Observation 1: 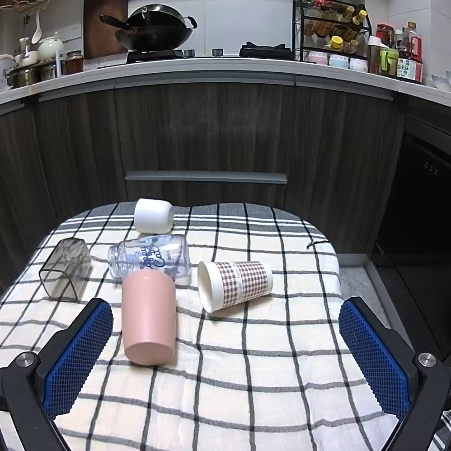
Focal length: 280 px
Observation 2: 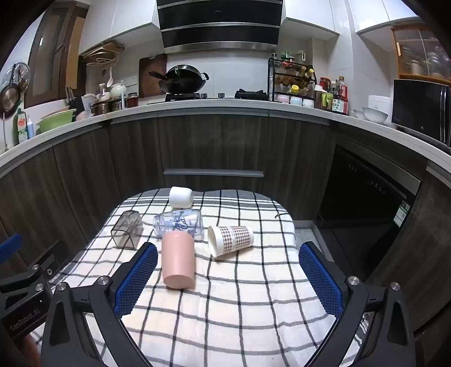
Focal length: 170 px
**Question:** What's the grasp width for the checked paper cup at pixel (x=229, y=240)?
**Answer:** 60 mm

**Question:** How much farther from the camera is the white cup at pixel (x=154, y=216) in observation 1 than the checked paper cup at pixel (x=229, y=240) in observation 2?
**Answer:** 147 mm

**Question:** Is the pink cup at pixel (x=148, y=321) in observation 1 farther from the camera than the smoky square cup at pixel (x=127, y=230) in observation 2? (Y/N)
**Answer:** N

